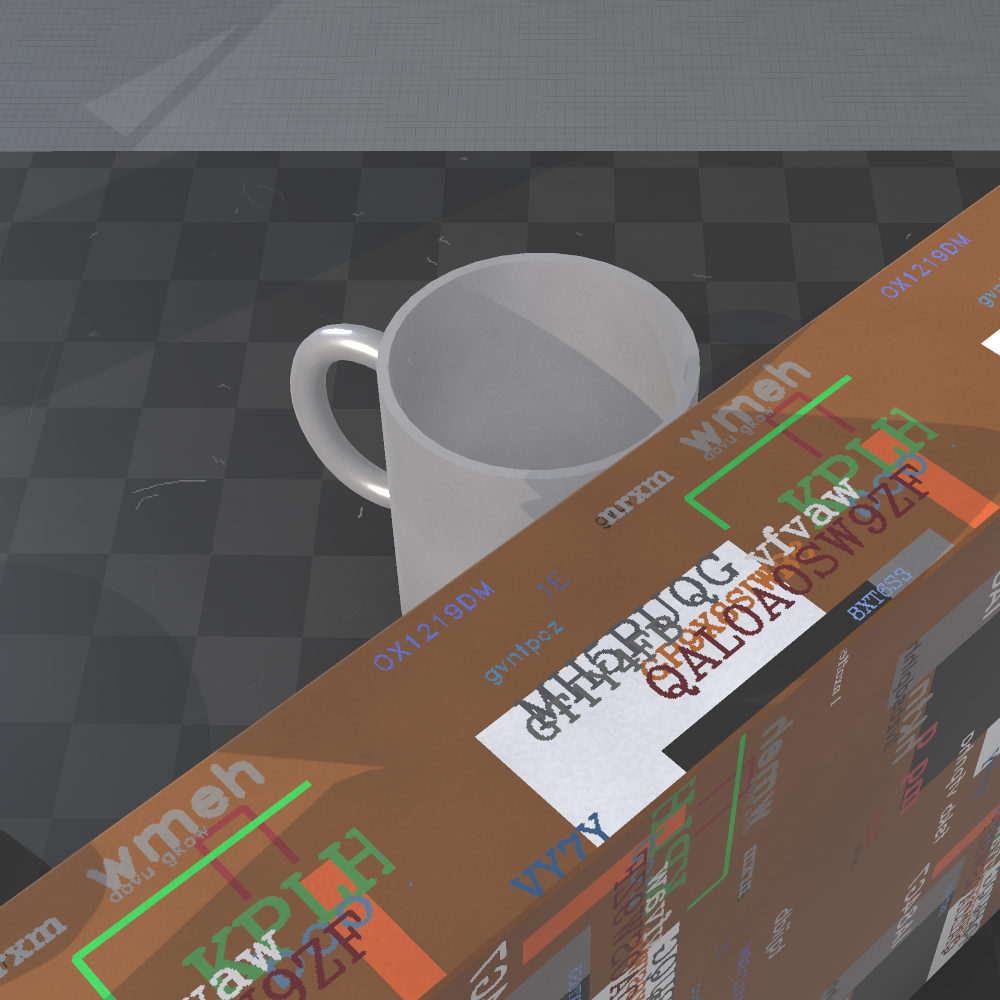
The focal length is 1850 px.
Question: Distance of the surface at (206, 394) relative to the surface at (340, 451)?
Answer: ~3.3 inches

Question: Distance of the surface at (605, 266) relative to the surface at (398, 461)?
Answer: ~3.1 inches

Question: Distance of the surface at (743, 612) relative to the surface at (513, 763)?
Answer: ~1.8 inches

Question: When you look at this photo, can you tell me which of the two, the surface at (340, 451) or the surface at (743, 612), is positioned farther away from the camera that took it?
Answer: the surface at (340, 451)

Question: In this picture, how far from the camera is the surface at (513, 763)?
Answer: ~10.5 inches

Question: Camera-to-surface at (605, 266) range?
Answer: ~19.3 inches

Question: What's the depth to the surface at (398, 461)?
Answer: ~18.4 inches

